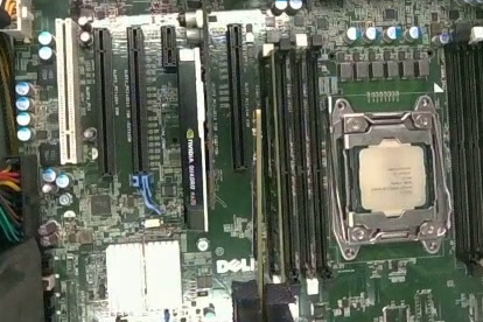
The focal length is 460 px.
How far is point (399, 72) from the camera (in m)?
0.299
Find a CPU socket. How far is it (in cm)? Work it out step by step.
Location: (387, 172)
Endpoints: (385, 112), (392, 241)
Apparent size = √((392 − 385)² + (241 − 112)²) = 129 px
Real size ≈ 8.2 cm
Depth = focal length × real size ÷ apparent size = 460 × 8.2 ÷ 129 = 29.2 cm
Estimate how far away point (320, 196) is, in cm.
29.3
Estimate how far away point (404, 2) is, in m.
0.303
